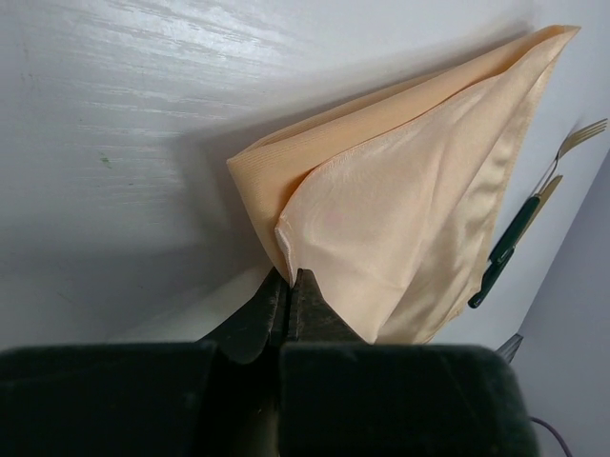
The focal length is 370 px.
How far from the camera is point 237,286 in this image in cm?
15.4

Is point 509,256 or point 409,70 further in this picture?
point 509,256

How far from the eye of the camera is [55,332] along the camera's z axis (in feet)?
0.363

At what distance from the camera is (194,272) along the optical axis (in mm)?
136

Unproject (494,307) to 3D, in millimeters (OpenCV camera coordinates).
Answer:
(245, 96, 487)

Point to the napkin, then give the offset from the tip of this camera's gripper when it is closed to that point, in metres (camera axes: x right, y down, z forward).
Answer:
(410,209), offset (0.061, -0.029, 0.052)

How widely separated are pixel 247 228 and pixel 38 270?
68 mm

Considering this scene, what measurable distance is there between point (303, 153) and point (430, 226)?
0.121m

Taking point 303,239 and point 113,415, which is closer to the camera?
point 113,415

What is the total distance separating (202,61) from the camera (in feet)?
0.348

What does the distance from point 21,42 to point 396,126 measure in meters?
0.135

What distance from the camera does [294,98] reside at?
13.3 cm

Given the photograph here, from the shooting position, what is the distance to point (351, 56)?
143 mm

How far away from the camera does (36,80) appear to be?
8.3 cm

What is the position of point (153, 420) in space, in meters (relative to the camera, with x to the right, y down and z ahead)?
(-0.013, 0.016, 0.032)

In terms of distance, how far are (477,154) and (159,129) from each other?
0.634ft

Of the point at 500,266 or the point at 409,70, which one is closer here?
the point at 409,70

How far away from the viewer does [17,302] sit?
10.0 cm
